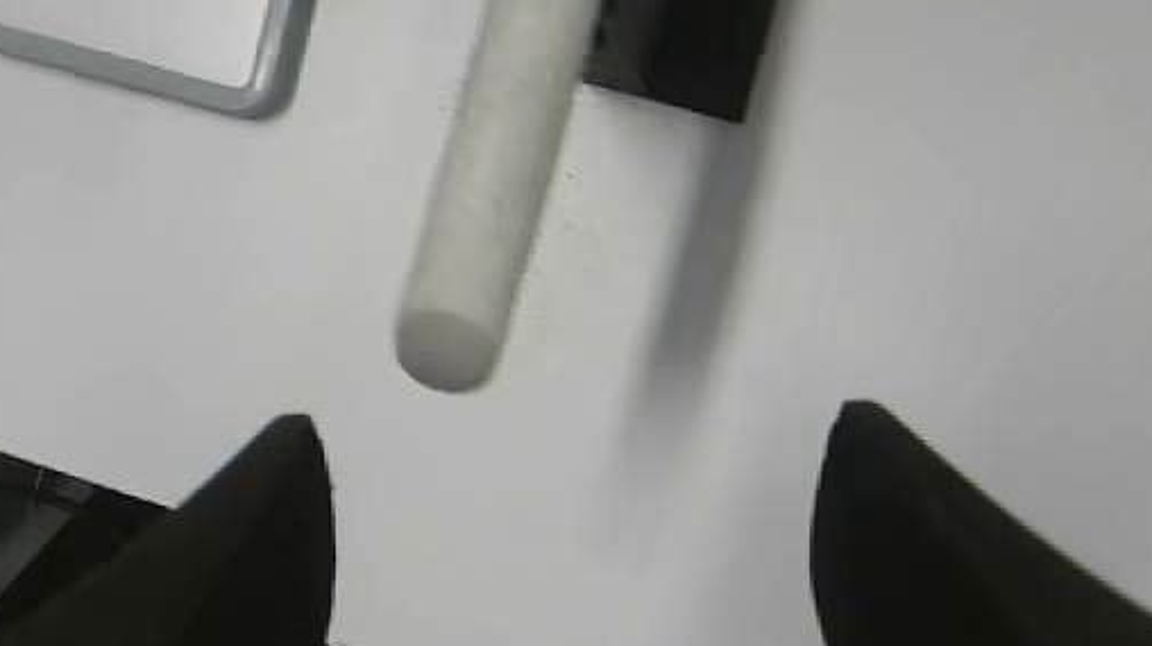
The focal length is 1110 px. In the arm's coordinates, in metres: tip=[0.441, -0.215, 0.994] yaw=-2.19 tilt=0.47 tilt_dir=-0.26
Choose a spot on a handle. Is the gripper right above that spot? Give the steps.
Handle: at (500, 162)
Going straight down, the gripper lands at: (690, 357)
Offset right in the image ≈ -0.021 m
Offset up in the image ≈ 0.044 m
Image right, in the arm's axes = (cos(yaw), sin(yaw)) = (cos(-2.19), sin(-2.19)) = (-0.580, -0.814)
Image up, in the arm's axes = (-sin(yaw), cos(yaw)) = (0.814, -0.580)
Move = offset right * image right + offset up * image up = -0.021 * (-0.580, -0.814) + 0.044 * (0.814, -0.580) = (0.048, -0.008) m
New position = tip + move = (0.441, -0.215) + (0.048, -0.008) = (0.489, -0.223) m
Distance to move = sqrt(0.048^2 + (-0.008)^2) = 0.049 m
Lined up (within 0.02 m)? 0.049 >= 0.02, so no
